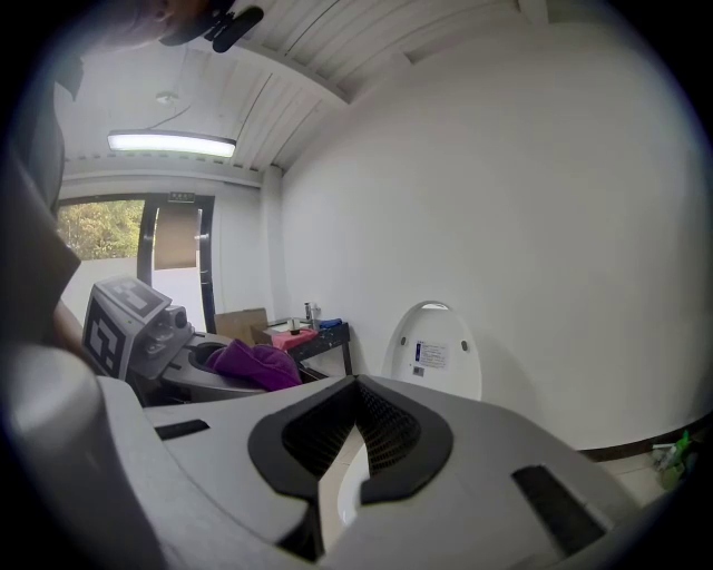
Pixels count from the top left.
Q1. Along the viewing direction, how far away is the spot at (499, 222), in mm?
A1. about 597 millimeters

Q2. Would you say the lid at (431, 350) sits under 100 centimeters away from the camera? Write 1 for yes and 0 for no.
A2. 1

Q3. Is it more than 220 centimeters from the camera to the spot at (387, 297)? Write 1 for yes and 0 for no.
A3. 0

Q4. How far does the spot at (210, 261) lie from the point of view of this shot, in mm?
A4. about 1680 millimeters

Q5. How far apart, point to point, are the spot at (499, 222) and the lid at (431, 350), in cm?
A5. about 64.8 centimeters

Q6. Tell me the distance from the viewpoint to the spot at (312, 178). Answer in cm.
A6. about 152.4 centimeters

